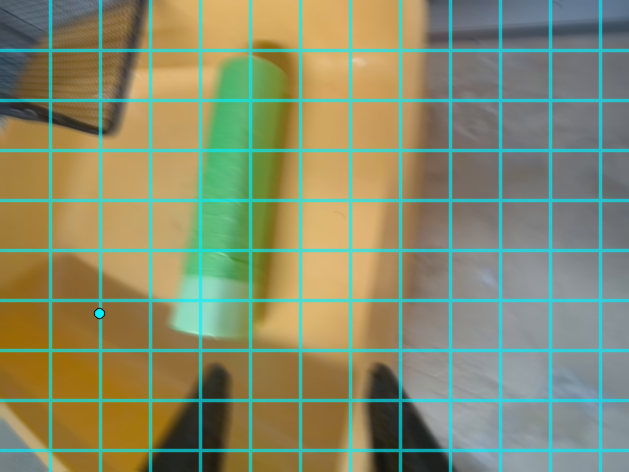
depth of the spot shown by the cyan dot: 303 mm.
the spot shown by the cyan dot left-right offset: Left by 167 mm.
